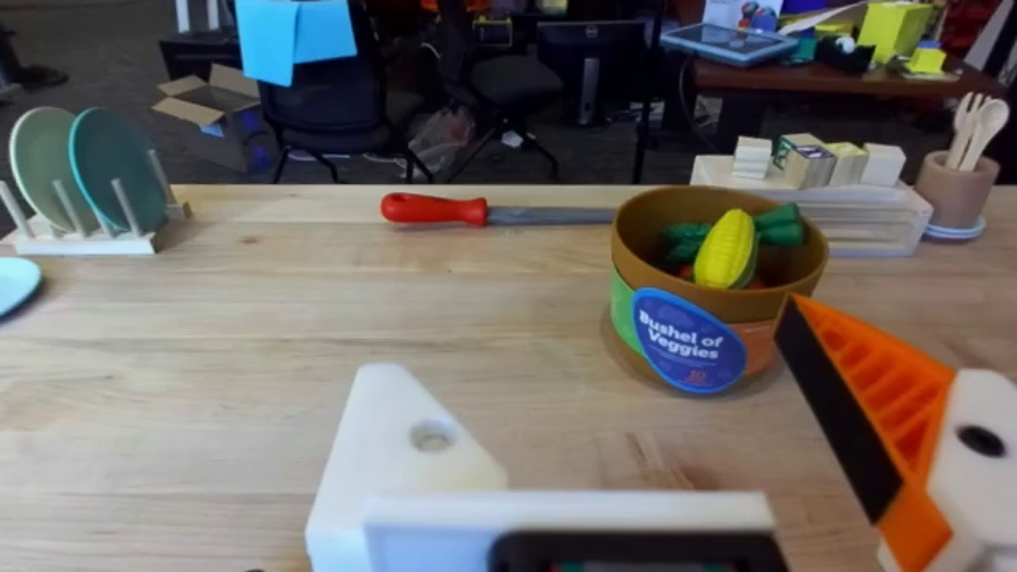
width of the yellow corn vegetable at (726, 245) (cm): 3.1
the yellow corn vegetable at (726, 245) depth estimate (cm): 36.4
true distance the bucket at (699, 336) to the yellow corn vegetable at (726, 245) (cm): 6.0
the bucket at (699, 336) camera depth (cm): 35.6
